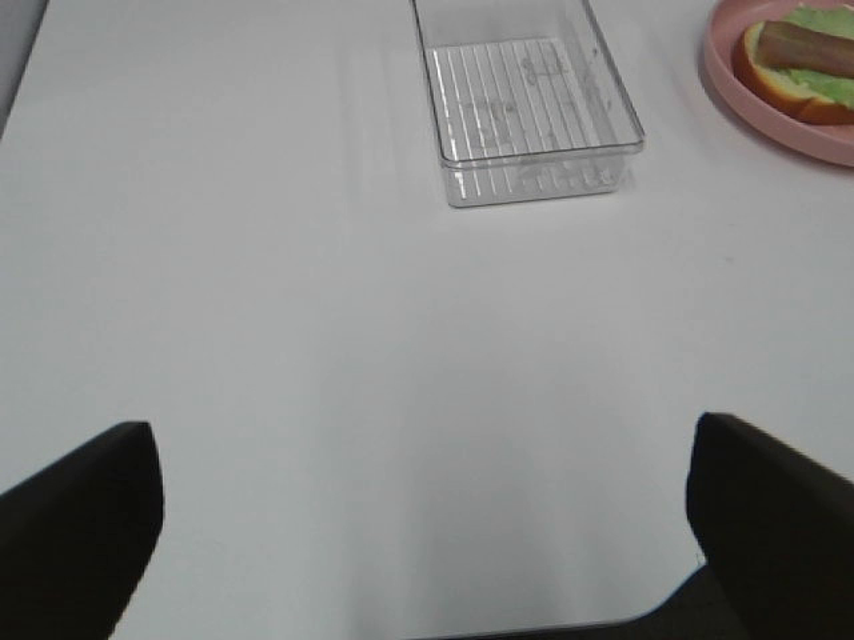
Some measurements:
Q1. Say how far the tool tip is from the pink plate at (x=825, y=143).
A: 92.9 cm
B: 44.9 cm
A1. B

